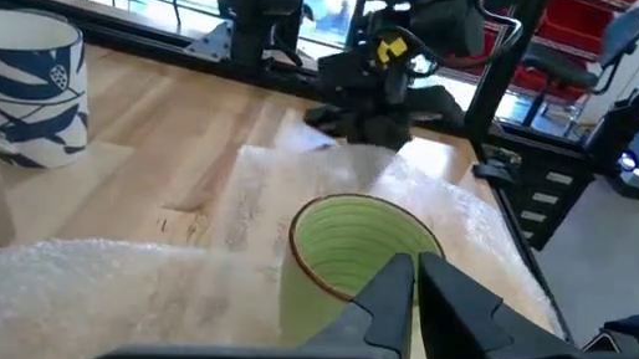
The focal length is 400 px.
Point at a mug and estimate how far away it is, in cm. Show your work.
Position in the image: (42, 117)
Endpoints: (32, 11), (32, 167)
Size in the image = 167 - 11 = 156 px
Real size ~ 12.7 cm
Distance from the camera = focal length * real size / size in the image = 400 * 12.7 / 156 = 32.6 cm
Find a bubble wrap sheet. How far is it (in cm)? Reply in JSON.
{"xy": [78, 298], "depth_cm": 26.2}
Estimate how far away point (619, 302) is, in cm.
171.3
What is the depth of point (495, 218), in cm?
49.6
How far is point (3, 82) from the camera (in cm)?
28.3
